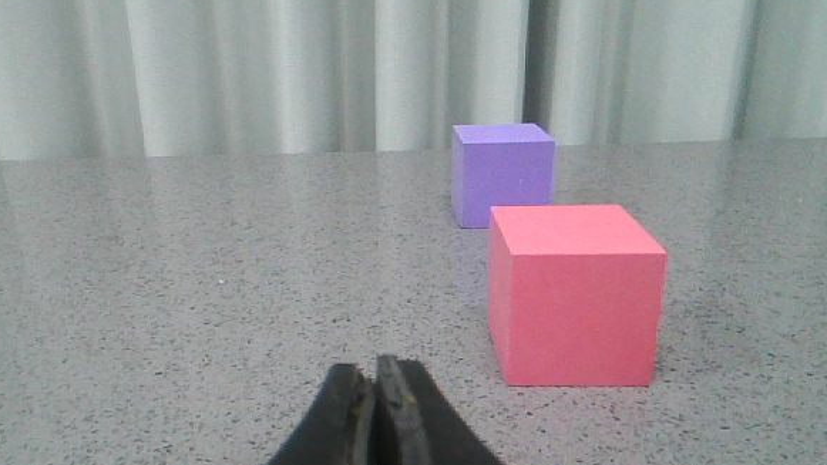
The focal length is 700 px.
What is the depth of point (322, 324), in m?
0.353
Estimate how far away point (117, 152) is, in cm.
73.2
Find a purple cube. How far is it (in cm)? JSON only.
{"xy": [503, 161], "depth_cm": 46.4}
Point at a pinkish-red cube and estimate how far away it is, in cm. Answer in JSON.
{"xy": [575, 270], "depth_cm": 27.7}
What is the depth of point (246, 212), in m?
0.530
